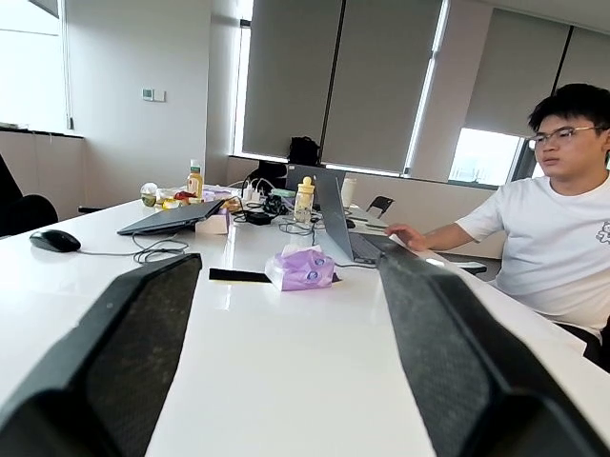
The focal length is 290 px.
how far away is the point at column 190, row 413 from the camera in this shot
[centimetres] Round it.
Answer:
28
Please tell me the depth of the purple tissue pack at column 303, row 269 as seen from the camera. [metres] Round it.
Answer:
0.58
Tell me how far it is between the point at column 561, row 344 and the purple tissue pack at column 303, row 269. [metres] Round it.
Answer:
0.48
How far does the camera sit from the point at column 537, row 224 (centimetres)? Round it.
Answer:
91
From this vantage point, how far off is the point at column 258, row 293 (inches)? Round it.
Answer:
21
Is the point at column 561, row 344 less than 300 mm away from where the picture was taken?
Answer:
no
